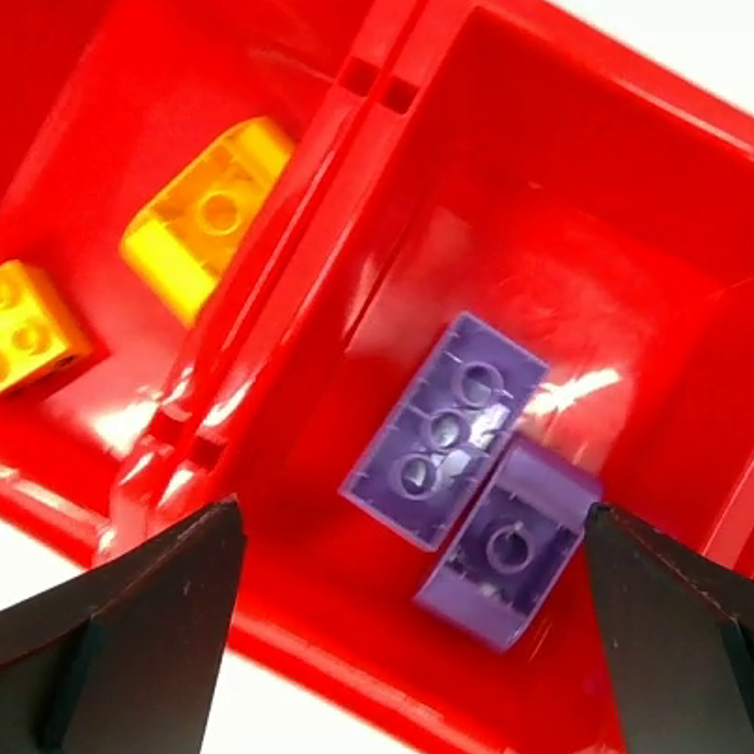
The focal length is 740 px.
In 'from the camera, the purple lego at pixel <413, 480> is on the ___ of the yellow brick at pixel <2, 331>', which option is incorrect, right or left?
a) left b) right
a
If you scanned the image starting at its left edge, which would you reach last, the yellow brick at pixel <2, 331> or the purple lego at pixel <413, 480>?
a) the purple lego b) the yellow brick
a
